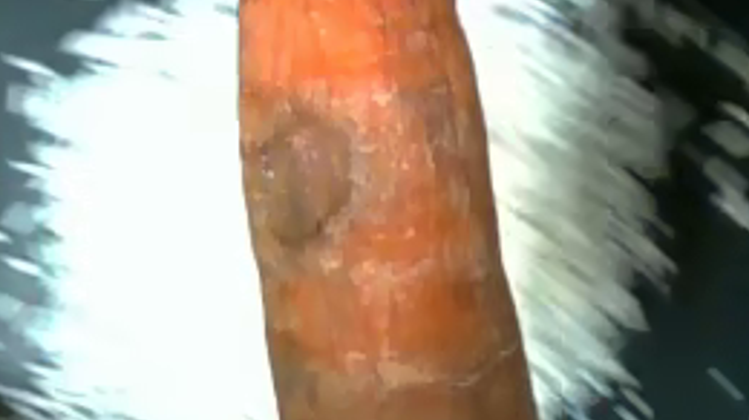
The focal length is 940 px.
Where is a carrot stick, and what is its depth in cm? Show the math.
Position in the image: (381, 271)
Opposite edges: (263, 298), (499, 258)
Size in the image = sqrt((499 - 263)**2 + (298 - 258)**2) = 239 px
True size ~ 1.9 cm
Distance from the camera = focal length * true size / size in the image = 940 * 1.9 / 239 = 7.5 cm
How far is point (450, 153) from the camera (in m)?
0.07
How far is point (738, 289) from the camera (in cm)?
20.1
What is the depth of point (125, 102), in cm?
19.5
